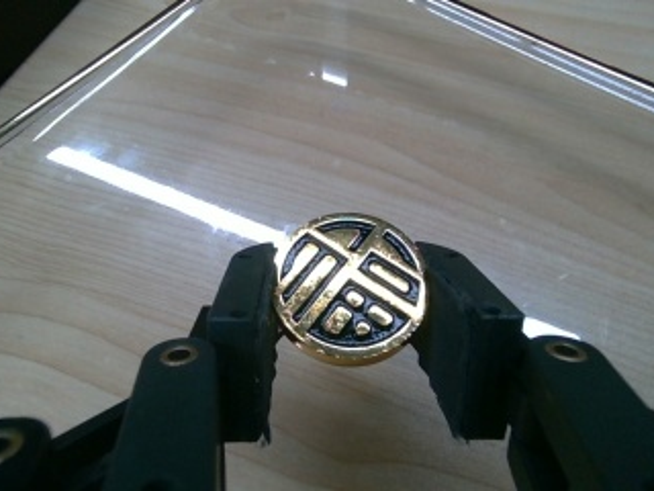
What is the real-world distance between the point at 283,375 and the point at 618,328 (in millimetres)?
106

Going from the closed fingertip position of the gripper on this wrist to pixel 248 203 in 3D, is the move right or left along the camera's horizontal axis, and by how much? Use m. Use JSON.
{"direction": "left", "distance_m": 0.033}

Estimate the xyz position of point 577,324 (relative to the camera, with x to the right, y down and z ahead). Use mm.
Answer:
(79, 25, 143)

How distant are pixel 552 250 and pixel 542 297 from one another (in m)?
0.019

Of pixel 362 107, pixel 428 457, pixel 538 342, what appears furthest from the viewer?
pixel 362 107

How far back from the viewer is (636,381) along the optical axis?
0.443 feet

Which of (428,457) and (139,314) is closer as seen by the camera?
(428,457)

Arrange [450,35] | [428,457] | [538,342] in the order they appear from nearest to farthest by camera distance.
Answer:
[538,342]
[428,457]
[450,35]

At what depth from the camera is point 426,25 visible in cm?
21.4

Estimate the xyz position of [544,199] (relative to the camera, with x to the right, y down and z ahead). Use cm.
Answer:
(7.9, -1.7, 16.6)

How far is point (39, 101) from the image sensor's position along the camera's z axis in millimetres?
195

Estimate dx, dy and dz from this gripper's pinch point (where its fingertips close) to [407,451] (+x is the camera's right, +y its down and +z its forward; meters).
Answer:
(0.019, 0.051, 0.013)

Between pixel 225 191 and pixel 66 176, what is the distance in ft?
0.219

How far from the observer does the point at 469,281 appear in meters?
0.083

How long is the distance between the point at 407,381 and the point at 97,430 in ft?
0.309

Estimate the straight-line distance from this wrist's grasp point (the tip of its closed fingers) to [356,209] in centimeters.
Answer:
5.6

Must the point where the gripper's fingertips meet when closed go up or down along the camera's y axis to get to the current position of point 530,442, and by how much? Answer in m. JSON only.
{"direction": "down", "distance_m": 0.024}

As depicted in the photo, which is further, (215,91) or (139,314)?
(215,91)

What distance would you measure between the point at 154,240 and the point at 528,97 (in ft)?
0.533

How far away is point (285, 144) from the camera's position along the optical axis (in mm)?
180

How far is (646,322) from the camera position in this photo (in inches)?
5.66

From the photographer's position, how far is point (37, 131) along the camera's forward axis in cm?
18.6

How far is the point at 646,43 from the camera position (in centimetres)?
20.5

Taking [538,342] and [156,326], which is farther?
[156,326]

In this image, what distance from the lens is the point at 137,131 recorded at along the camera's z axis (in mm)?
184

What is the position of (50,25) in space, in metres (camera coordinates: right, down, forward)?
(-0.140, -0.111, 0.215)
